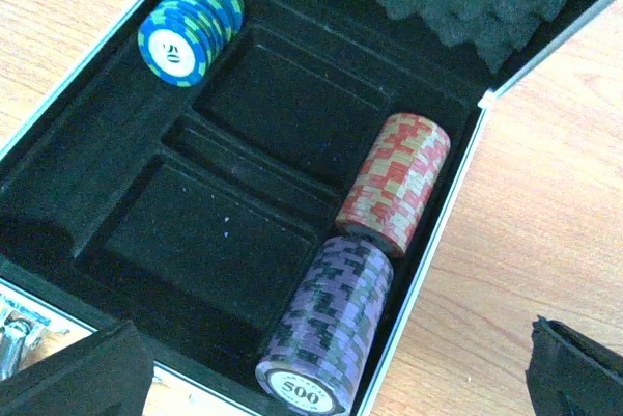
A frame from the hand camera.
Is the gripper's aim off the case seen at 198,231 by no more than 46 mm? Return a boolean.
false
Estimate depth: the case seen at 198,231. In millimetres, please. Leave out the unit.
217
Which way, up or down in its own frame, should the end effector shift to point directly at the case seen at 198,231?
down
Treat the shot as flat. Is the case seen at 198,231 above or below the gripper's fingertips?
above
